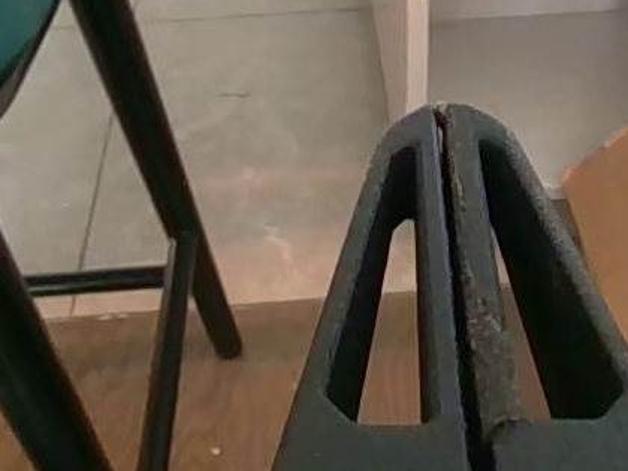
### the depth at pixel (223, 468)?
About 869 millimeters.

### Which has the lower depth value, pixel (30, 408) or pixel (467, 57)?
Looks like pixel (30, 408).

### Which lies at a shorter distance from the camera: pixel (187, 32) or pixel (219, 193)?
Pixel (219, 193) is closest.

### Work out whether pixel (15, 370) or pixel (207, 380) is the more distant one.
It's pixel (207, 380).

